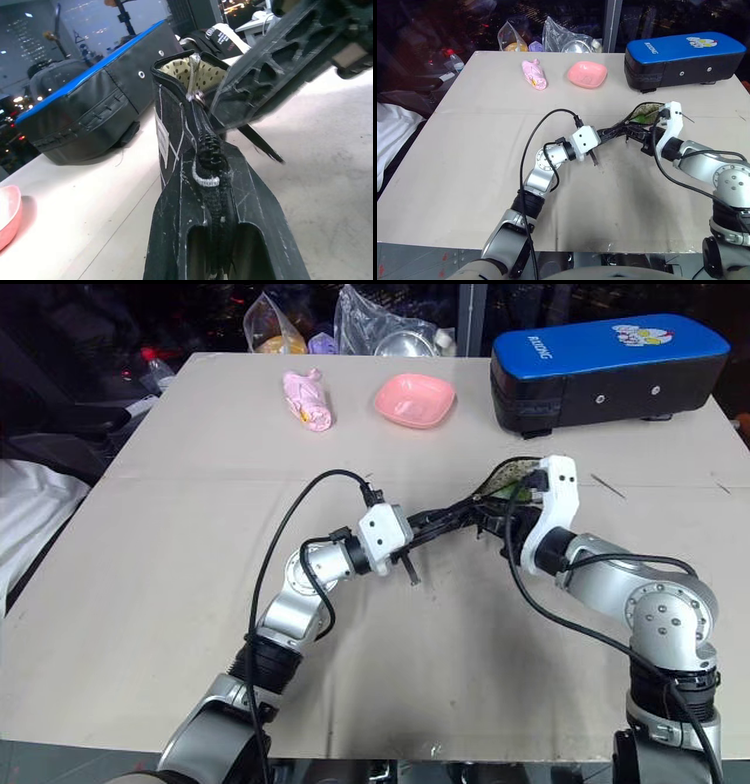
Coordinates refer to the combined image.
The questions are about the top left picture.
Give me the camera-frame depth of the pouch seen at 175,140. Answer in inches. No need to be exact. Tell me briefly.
Estimated at 5 in.
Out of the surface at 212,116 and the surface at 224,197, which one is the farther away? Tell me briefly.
The farther one is the surface at 212,116.
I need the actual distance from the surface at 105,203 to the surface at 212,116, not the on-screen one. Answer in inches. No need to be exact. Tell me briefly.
Close to 9 in.
